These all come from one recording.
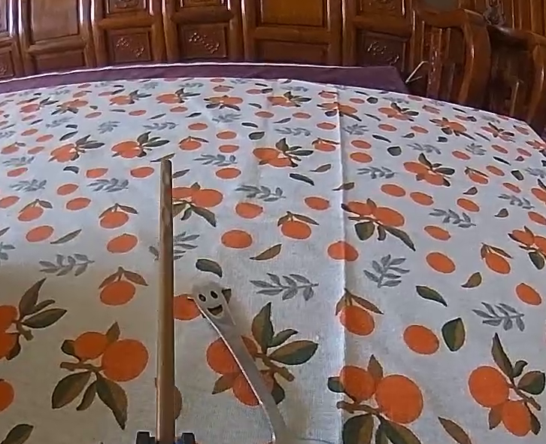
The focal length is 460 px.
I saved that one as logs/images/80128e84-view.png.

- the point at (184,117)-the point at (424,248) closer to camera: the point at (424,248)
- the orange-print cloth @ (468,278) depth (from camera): 29 cm
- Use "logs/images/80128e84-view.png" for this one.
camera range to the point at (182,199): 35 cm
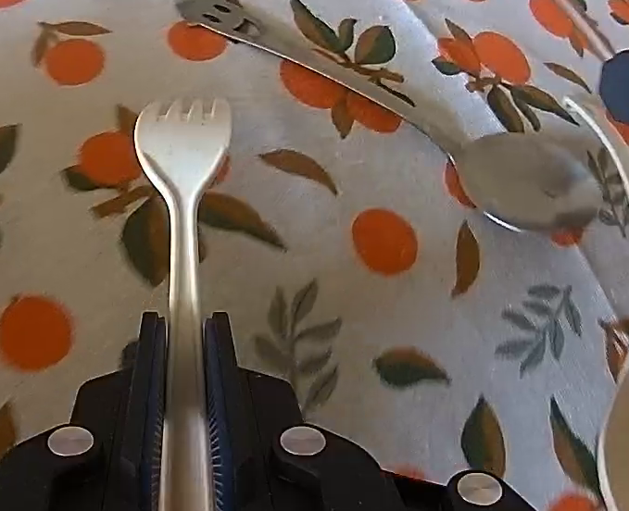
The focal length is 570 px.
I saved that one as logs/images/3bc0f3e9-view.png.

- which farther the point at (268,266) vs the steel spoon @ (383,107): the steel spoon @ (383,107)
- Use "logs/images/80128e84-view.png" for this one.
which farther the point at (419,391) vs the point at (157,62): the point at (157,62)
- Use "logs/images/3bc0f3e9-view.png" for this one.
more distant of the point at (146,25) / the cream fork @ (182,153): the point at (146,25)
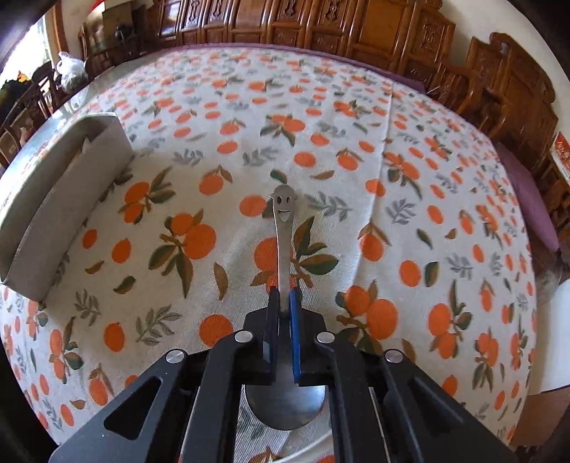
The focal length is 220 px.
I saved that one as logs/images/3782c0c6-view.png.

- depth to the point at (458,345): 12 cm
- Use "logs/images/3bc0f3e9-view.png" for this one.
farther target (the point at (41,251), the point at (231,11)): the point at (231,11)
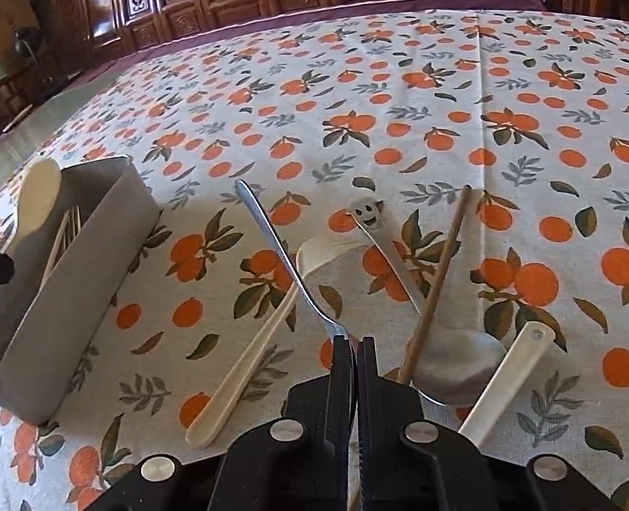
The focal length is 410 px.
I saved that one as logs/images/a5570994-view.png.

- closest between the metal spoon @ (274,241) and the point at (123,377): the point at (123,377)
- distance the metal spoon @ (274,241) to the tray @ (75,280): 14 cm
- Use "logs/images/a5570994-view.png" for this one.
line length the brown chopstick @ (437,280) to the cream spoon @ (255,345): 10 cm
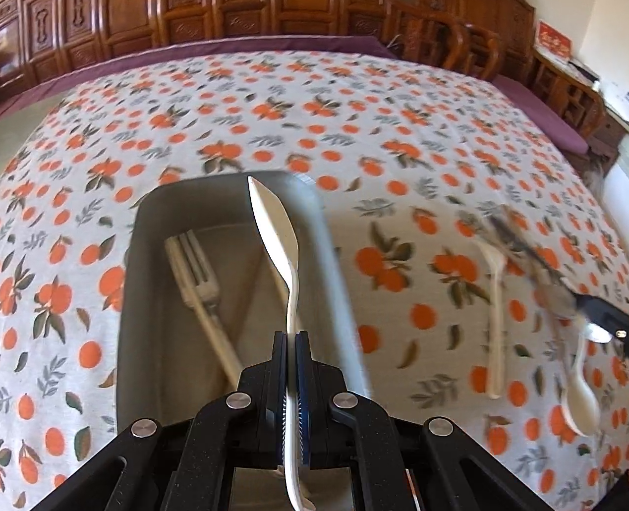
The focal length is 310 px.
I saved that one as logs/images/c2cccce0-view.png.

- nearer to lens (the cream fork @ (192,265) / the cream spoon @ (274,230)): the cream spoon
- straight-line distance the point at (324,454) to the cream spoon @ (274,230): 9 cm
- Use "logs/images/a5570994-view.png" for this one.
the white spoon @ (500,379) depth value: 14 cm
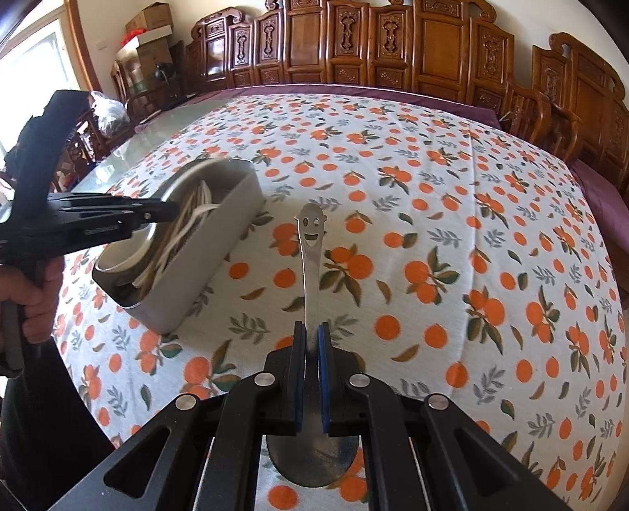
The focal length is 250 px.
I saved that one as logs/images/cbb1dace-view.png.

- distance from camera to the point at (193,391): 17 cm
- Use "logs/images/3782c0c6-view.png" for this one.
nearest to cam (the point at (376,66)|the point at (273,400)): the point at (273,400)
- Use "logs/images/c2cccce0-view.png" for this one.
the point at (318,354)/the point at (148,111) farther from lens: the point at (148,111)
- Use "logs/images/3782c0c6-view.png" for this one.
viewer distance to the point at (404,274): 15 cm
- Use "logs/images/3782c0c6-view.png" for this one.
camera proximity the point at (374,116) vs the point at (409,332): the point at (409,332)
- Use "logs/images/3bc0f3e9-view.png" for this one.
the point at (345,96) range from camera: 19 cm
